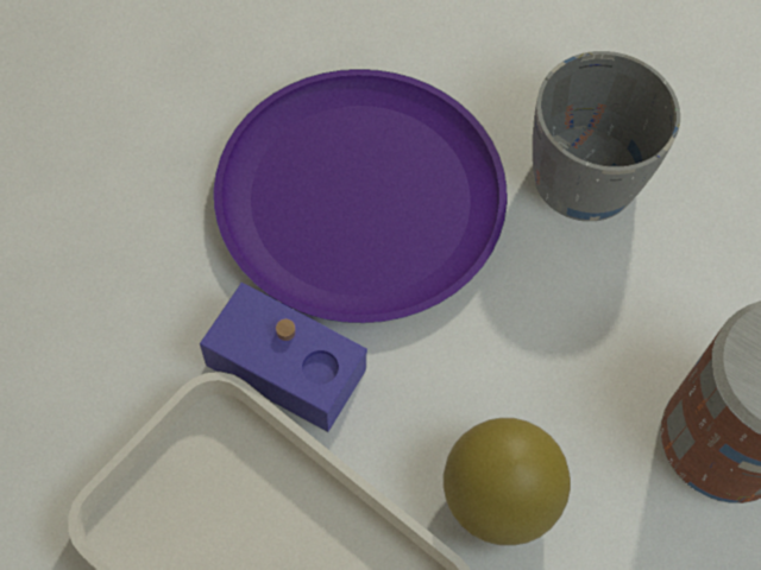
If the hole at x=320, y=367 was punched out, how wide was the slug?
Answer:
Approx. 2.0 centimeters
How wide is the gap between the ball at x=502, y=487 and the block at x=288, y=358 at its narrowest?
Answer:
Approx. 6.6 centimeters
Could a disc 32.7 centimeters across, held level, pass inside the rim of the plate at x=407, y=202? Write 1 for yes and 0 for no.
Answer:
0
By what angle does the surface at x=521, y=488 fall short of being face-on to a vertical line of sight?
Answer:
Approx. 23 degrees
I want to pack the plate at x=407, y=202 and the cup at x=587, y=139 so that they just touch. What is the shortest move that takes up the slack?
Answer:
Approx. 1.7 centimeters
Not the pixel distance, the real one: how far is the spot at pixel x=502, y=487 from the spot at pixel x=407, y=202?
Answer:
Approx. 20.6 centimeters
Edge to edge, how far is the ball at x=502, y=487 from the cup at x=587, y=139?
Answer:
Approx. 14.2 centimeters
